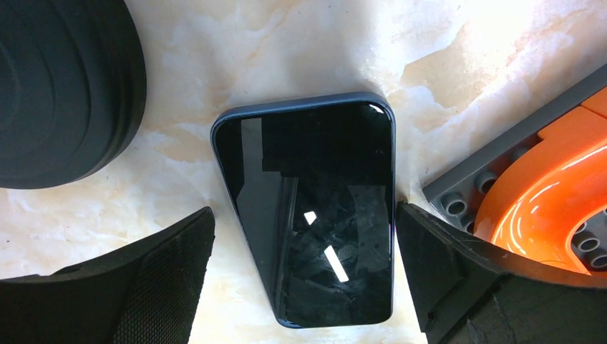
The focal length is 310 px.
The phone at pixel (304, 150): nearer than 3 in to the end effector's fingertips? -> yes
